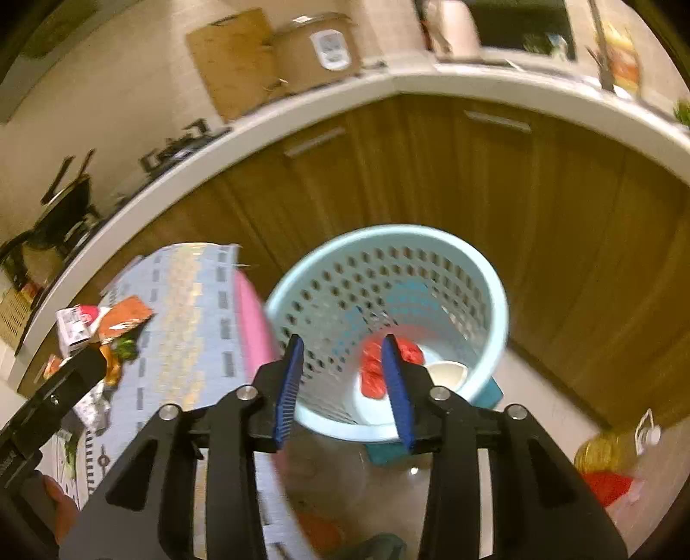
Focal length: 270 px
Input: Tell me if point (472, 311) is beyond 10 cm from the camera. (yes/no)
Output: Yes
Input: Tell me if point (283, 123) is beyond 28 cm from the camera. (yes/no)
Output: Yes
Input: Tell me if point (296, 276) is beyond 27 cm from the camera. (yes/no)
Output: Yes
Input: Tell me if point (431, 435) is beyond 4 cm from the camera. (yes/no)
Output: Yes
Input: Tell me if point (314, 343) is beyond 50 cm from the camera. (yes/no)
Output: No
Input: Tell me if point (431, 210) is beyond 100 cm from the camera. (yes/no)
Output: No
